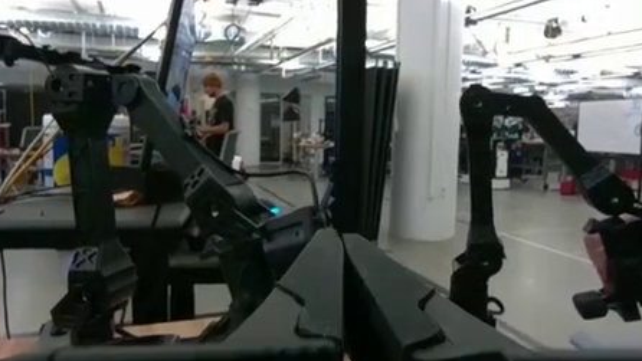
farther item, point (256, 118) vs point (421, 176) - point (256, 118)
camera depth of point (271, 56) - 4.95 m
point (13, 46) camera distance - 0.93 m
